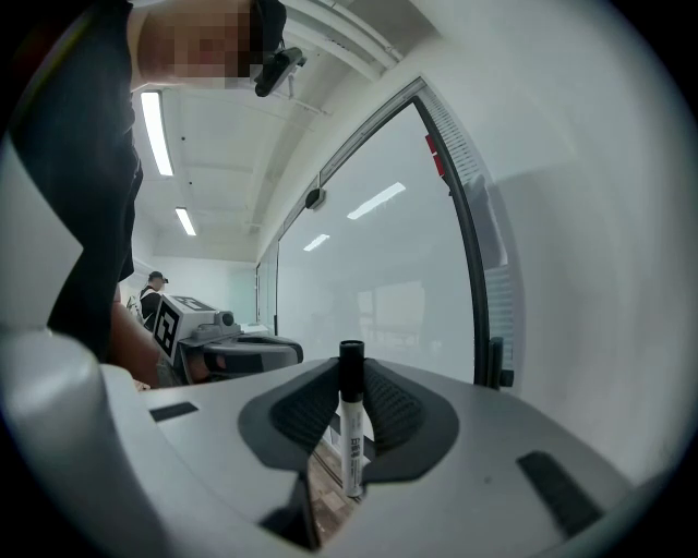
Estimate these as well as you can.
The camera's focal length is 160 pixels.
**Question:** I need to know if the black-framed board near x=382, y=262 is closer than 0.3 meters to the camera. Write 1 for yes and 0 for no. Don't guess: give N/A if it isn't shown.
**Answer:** 0

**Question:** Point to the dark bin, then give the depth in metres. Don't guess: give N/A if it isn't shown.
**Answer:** N/A

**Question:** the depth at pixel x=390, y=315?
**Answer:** 0.341 meters

